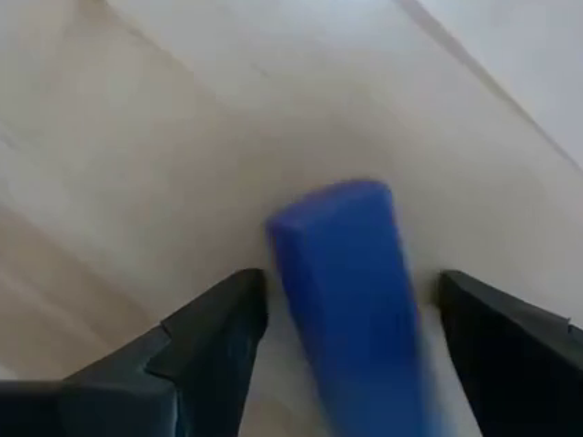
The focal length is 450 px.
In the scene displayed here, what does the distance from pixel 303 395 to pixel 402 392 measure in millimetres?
26

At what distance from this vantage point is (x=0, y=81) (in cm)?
9.6

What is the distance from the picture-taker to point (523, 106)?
0.095 m

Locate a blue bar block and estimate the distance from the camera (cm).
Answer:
(344, 285), 9.7 cm

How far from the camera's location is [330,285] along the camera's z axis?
0.096 meters

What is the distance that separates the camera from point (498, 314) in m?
0.079

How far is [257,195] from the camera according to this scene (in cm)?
10.2

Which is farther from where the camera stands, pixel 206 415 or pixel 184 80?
pixel 184 80

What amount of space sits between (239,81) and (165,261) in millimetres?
45

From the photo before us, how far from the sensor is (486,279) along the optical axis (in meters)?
0.107

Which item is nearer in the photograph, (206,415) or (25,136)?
(206,415)

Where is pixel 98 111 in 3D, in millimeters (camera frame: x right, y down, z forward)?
(-41, -23, 98)

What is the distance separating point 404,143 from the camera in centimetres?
9.8

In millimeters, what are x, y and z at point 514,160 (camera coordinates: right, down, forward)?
(50, -13, 98)

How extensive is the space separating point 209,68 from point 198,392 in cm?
6.4

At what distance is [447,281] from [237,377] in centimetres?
5.1

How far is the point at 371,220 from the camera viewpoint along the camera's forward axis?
0.313 ft

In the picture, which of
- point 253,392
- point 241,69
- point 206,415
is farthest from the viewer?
point 253,392
